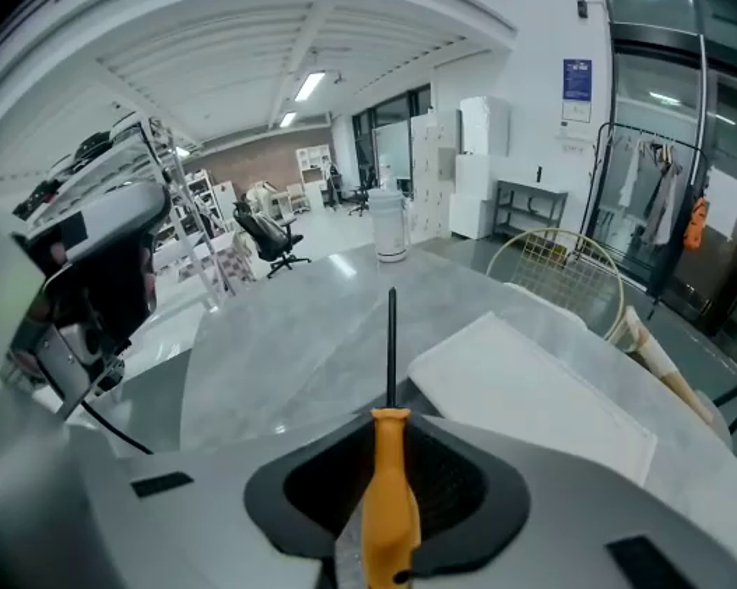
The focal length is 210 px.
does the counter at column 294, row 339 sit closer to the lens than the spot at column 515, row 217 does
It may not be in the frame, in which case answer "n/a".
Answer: yes
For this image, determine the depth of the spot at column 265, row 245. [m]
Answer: 2.5
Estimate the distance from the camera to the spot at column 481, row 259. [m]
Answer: 2.0
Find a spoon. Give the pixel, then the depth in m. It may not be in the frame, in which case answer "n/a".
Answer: n/a
